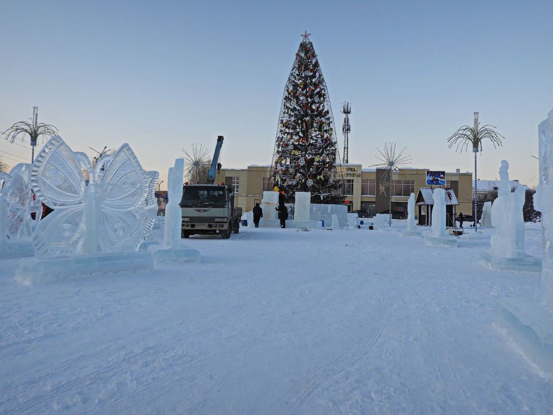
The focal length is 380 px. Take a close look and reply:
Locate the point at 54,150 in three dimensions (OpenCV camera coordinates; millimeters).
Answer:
(-3229, -838, 5702)

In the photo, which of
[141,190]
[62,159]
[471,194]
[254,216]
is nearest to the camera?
[62,159]

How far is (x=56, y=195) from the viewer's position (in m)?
5.77

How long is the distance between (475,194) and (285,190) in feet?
40.6

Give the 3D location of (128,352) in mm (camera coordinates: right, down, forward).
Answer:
(-1064, 1047, 2778)

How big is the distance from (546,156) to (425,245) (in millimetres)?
9627

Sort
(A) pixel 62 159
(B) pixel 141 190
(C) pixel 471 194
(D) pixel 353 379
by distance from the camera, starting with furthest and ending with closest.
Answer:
(C) pixel 471 194
(B) pixel 141 190
(A) pixel 62 159
(D) pixel 353 379

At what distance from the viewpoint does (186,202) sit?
46.2 feet

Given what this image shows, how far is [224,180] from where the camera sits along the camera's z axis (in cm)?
5763

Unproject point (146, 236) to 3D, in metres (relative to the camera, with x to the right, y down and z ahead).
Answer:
(-2.35, 0.53, 6.99)

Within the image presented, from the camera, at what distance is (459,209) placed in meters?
52.5

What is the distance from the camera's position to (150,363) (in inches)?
103

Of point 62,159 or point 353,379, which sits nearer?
point 353,379

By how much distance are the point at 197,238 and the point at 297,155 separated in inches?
506

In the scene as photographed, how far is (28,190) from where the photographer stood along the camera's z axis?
355 inches

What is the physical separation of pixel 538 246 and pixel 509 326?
35.1 ft

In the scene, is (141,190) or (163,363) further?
(141,190)

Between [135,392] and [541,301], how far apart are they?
319cm

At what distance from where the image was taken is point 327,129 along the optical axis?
25.9m

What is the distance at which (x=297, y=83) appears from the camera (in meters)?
25.7

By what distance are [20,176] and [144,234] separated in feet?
13.8

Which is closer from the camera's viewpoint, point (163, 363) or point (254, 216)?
point (163, 363)

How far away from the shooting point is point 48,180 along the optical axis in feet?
18.7
